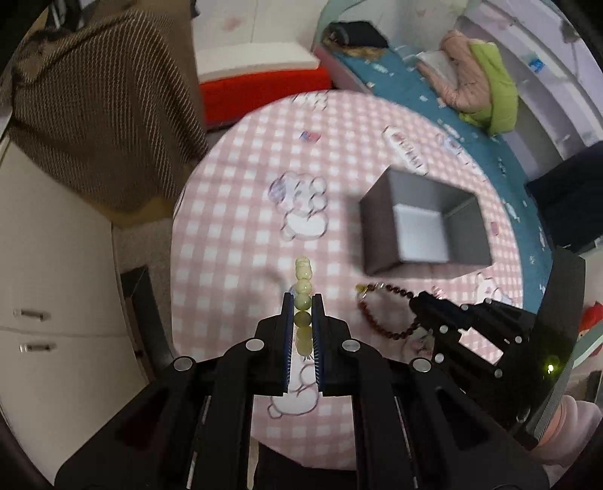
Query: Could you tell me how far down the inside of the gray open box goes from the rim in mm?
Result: 65 mm
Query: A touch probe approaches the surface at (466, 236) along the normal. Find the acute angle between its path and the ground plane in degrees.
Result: 2°
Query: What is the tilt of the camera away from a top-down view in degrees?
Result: 21°
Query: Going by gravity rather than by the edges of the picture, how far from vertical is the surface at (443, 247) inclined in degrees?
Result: 89°
